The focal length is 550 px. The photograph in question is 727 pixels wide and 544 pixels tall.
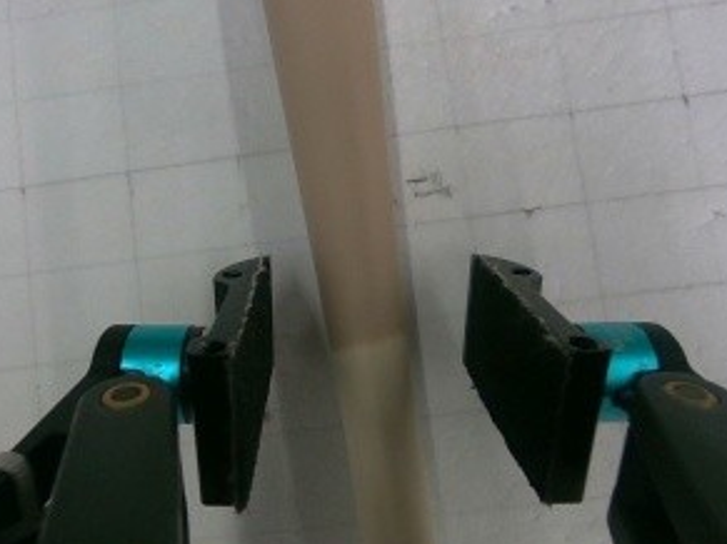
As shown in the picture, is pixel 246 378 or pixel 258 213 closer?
pixel 246 378

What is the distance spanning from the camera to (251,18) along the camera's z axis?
0.390ft

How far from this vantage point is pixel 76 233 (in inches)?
4.47

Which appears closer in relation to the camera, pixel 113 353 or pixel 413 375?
pixel 113 353

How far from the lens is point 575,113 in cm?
11.9

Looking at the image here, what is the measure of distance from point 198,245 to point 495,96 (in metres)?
0.07

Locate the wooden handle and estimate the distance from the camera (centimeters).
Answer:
(348, 230), 8.6 centimeters

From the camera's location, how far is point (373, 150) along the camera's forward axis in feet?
0.29

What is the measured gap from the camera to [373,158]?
0.292 feet

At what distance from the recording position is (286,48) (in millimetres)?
98

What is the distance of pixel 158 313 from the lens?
0.370 ft

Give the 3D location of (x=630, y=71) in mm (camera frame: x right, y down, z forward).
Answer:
(56, -43, 120)

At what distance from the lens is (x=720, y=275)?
0.12 meters

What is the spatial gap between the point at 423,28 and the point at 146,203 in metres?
0.07

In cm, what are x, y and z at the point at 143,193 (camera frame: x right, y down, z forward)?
(-4.8, -1.7, 11.5)

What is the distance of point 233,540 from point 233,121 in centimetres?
8.9

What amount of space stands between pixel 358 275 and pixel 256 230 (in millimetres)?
37
